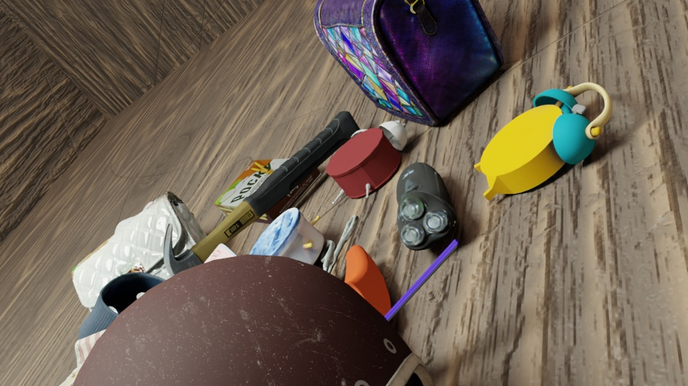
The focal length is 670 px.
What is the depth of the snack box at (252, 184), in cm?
101.5
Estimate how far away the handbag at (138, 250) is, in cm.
94.3
